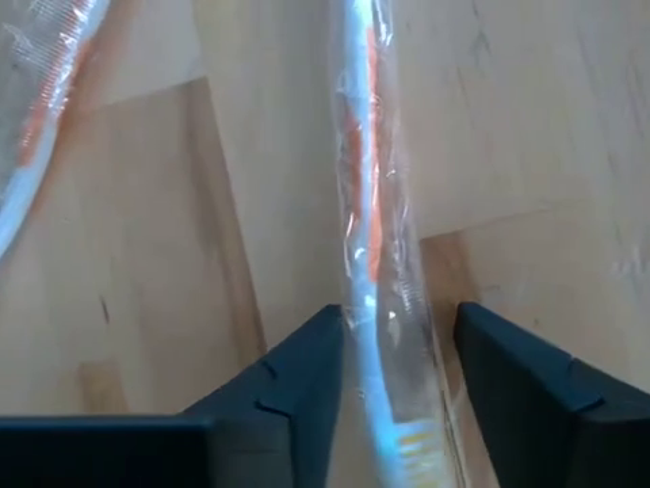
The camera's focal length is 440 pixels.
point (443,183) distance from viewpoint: 3.7in.
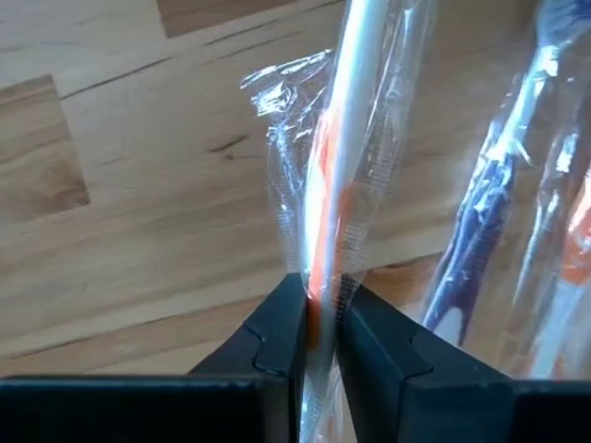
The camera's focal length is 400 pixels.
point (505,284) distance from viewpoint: 4.9in.
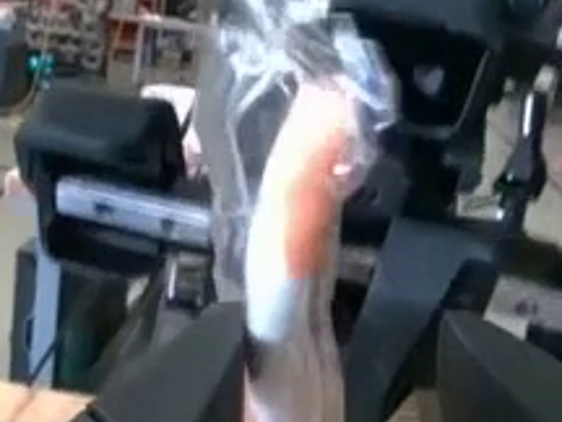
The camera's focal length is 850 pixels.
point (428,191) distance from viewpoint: 9.1in.
